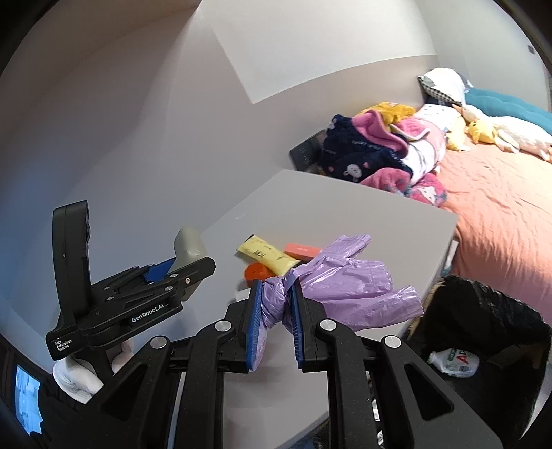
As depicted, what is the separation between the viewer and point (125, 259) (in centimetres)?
43.8

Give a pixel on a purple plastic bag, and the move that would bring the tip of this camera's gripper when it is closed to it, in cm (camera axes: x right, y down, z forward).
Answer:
[341, 283], offset (3.8, -0.6, -0.8)

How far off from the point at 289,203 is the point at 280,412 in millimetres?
407

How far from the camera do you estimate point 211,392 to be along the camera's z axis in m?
0.045

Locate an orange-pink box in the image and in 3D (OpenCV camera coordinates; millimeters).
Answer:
[301, 250], at (39, 28, 334)

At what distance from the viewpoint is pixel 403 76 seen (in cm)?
86.0

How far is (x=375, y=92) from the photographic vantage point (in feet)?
2.467

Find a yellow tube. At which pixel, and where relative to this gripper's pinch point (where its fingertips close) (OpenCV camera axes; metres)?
[265,256], offset (-0.020, 0.002, 0.222)

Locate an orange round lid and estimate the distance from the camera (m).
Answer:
(256, 273), 0.320 m

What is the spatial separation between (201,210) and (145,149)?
21.6 centimetres

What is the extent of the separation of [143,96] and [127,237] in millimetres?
337

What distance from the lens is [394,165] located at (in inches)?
18.27

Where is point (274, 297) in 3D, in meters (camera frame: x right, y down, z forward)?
(-0.001, 0.037, 0.117)

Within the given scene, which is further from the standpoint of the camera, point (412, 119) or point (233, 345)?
point (412, 119)

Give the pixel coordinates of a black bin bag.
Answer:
(483, 311)

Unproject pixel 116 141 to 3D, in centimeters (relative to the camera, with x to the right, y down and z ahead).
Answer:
(-35.5, -20.2, 33.6)

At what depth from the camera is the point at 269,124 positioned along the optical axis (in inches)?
21.47

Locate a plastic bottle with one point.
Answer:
(455, 362)

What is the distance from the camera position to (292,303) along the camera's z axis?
0.329ft

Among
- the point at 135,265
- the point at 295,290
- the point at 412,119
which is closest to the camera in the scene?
the point at 295,290

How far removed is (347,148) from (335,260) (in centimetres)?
51.3

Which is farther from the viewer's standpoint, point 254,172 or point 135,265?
point 254,172

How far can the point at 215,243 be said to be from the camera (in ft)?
1.593
